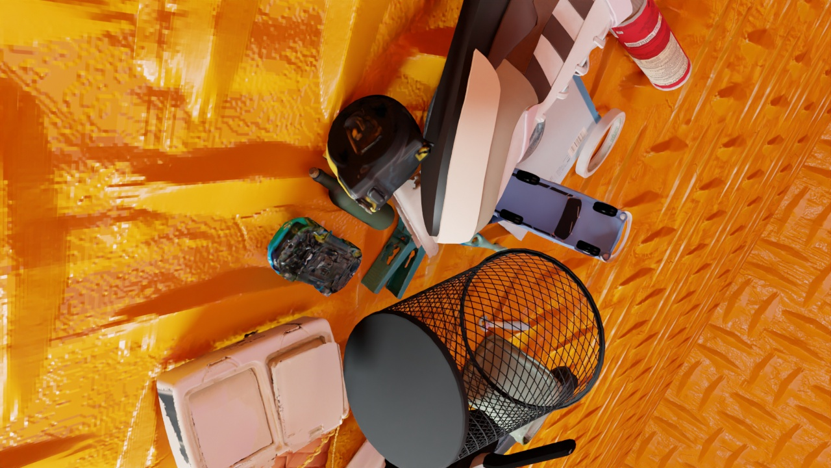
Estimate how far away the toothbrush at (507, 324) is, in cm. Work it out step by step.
Opposite edges: (478, 321), (529, 329)
Physical span across the view ≈ 7.4 cm
Apparent span = √((529 − 478)² + (329 − 321)²) = 52 px
Focal length ≈ 600 px
Distance from the camera = focal length × physical span ÷ apparent span = 600 × 7.4 ÷ 52 = 85.4 cm
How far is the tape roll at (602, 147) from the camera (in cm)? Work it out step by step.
Opposite edges: (619, 109), (580, 176)
Physical span across the view ≈ 9.7 cm
Apparent span = √((619 − 580)² + (176 − 109)²) = 78 px
Distance from the camera = focal length × physical span ÷ apparent span = 600 × 9.7 ÷ 78 = 74.6 cm
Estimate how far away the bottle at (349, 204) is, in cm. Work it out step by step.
Opposite edges: (309, 174), (395, 218)
Physical span across the view ≈ 7.6 cm
Apparent span = √((395 − 309)² + (218 − 174)²) = 97 px
Distance from the camera = focal length × physical span ÷ apparent span = 600 × 7.6 ÷ 97 = 47.0 cm
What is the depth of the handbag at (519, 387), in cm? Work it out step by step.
Opposite edges: (477, 346), (557, 403)
Physical span across the view ≈ 13.7 cm
Apparent span = √((557 − 477)² + (403 − 346)²) = 98 px
Distance from the camera = focal length × physical span ÷ apparent span = 600 × 13.7 ÷ 98 = 83.9 cm
